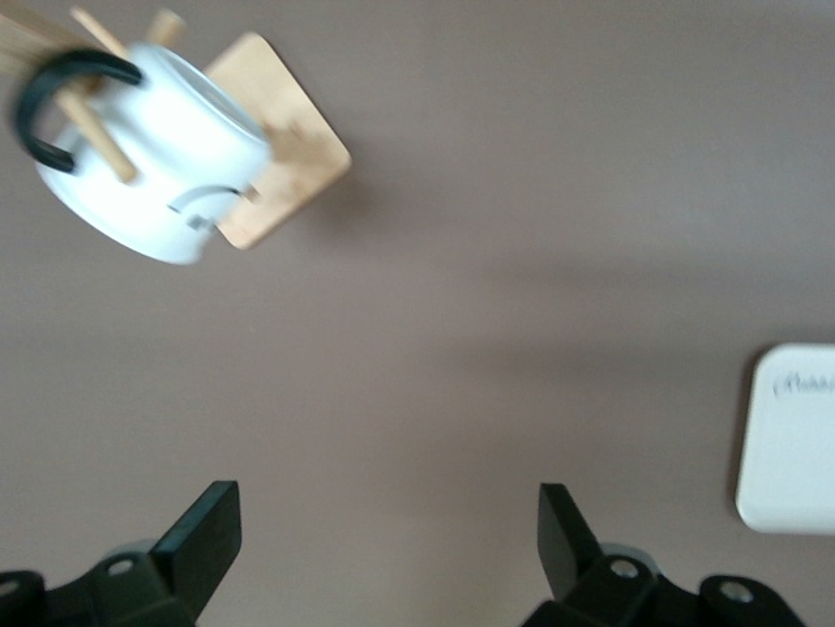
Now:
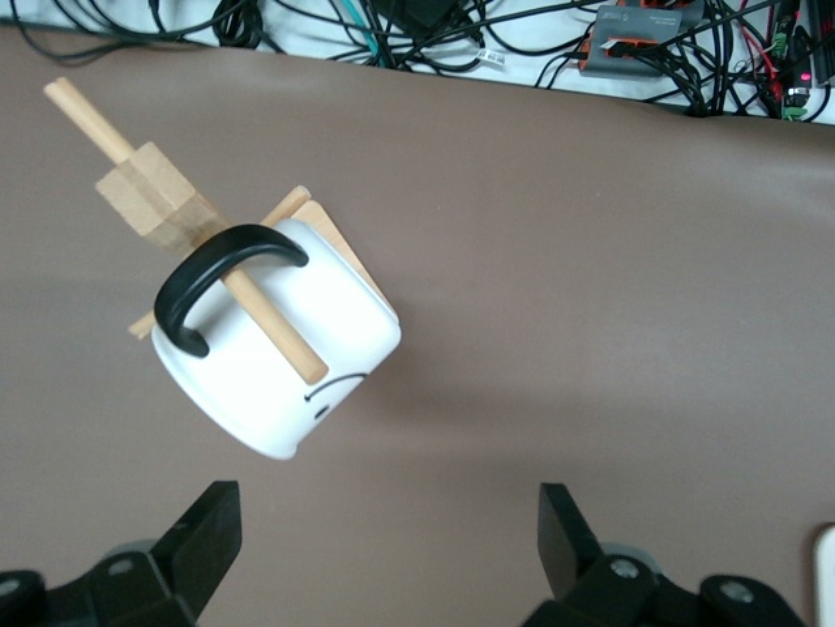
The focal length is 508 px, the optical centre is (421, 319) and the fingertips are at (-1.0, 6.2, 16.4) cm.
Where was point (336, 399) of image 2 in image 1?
[211, 212]
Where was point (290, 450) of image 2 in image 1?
[180, 256]
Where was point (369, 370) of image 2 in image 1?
[238, 186]
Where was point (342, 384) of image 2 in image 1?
[214, 199]
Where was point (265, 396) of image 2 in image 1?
[135, 207]
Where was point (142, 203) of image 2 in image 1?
out of view
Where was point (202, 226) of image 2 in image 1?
[33, 50]
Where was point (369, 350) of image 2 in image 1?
[228, 166]
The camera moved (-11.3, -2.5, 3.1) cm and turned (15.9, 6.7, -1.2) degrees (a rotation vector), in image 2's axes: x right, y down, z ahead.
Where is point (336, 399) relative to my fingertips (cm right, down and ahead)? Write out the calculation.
Match in image 1: (211, 212)
Lens distortion: small
With the camera's turn undone = (211, 212) rotated by (-15.9, -6.7, 1.2) degrees = (144, 348)
Disparity in x = 144 − 336 = -192 px
Pixels from centre = 144 − 421 = -277 px
Depth = (focal length × move right − pixels from centre × move ahead) ÷ disparity = (508 × (-11.3) − (-277) × 3.1) ÷ (-192) = (-5740.4 − (-858.7)) ÷ (-192) = -4881.7 ÷ (-192) = 25.4 cm
Right of the camera = (x − centre x) × depth ÷ focal length = (336 − 421) × 25.4 ÷ 508 = -4.2 cm
Down from the camera = (y − centre y) × depth ÷ focal length = (399 − 319) × 25.4 ÷ 508 = 4.0 cm
Offset = (right, down, depth) − fingertips = (-4.2, 4.0, 25.4) − (-1.0, 6.2, 16.4) = (-3.2, -2.2, 9.0) cm
If I closed now, would that point be between the fingertips? no
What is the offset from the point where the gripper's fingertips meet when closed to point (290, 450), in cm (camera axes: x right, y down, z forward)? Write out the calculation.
Match in image 1: (180, 256)
Lens distortion: small
With the camera's turn undone = (180, 256) rotated by (-15.9, -6.7, 1.2) degrees = (101, 393)
Disparity in x = 101 − 290 = -189 px
Pixels from centre = 101 − 421 = -320 px
Depth = (focal length × move right − pixels from centre × move ahead) ÷ disparity = (508 × (-11.3) − (-320) × 3.1) ÷ (-189) = (-5740.4 − (-992)) ÷ (-189) = -4748.4 ÷ (-189) = 25.1 cm
Right of the camera = (x − centre x) × depth ÷ focal length = (290 − 421) × 25.1 ÷ 508 = -6.5 cm
Down from the camera = (y − centre y) × depth ÷ focal length = (450 − 319) × 25.1 ÷ 508 = 6.5 cm
Offset = (right, down, depth) − fingertips = (-6.5, 6.5, 25.1) − (-1.0, 6.2, 16.4) = (-5.5, 0.3, 8.7) cm
If I closed now, would that point be between the fingertips? no
